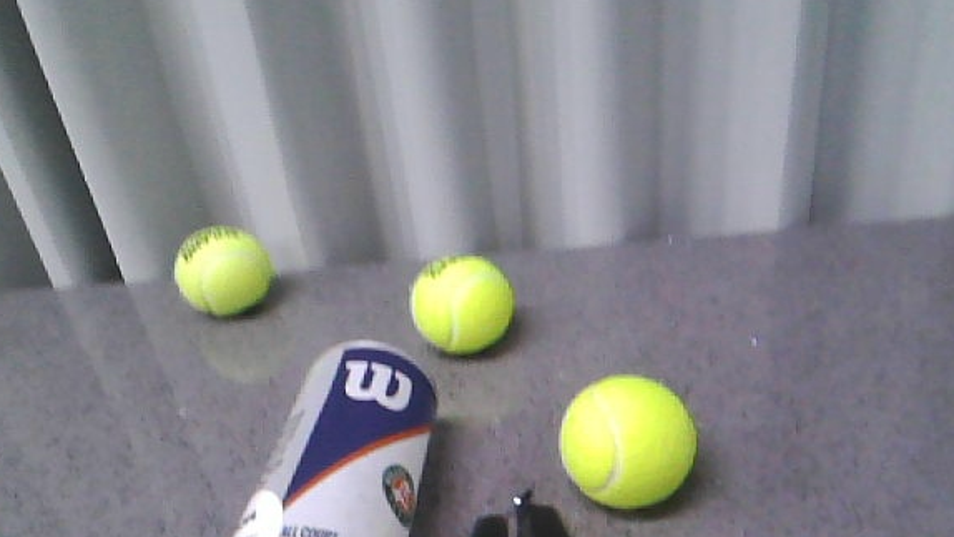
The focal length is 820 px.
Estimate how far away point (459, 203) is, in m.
0.678
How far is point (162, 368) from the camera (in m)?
0.579
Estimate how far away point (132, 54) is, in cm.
63.0
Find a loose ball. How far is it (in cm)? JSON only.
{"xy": [629, 443], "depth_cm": 38.1}
